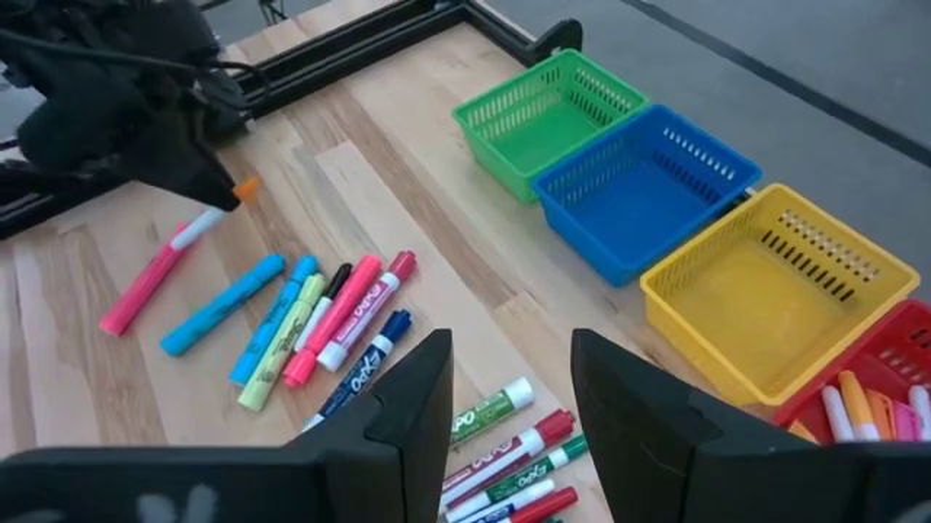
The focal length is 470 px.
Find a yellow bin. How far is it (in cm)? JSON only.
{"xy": [767, 292], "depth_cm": 37.6}
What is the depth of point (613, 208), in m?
0.44
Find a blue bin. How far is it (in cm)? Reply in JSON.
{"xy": [642, 188], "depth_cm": 44.4}
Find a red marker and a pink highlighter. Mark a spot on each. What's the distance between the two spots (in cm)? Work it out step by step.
Red marker: pixel (367, 270), depth ≈ 40.9 cm
Pink highlighter: pixel (118, 318), depth ≈ 40.8 cm
Offset in the image plane ≈ 22.2 cm
Depth offset = 40.9 − 40.8 = 0.1 cm
Distance = √(offset in the image plane² + depth offset²) = √(22.2² + 0.1²) = 22.2 cm
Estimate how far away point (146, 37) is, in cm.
30.4
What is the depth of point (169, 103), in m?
0.30
